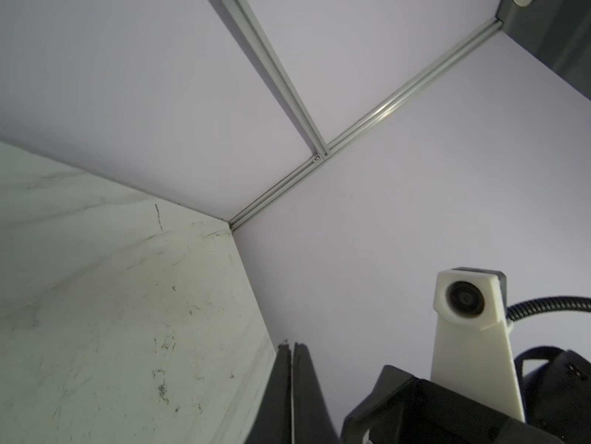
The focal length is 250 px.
Question: Does the camera see point 21,385 from a shorter distance than point 201,80? Write 1 for yes and 0 for no.
Answer: 1

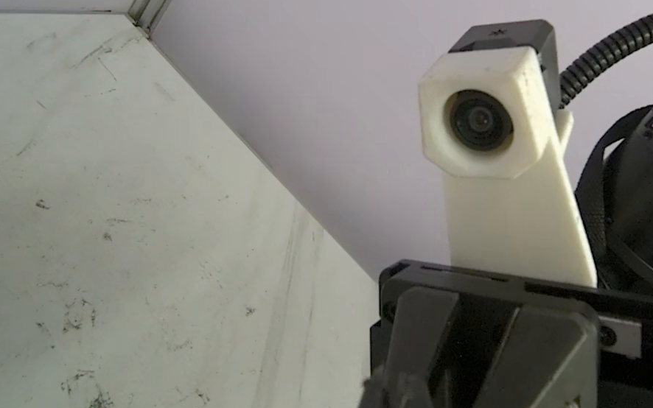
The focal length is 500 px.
Question: Does the camera see point 126,65 from a shorter distance than point 550,178? Write 1 for yes and 0 for no.
Answer: 0

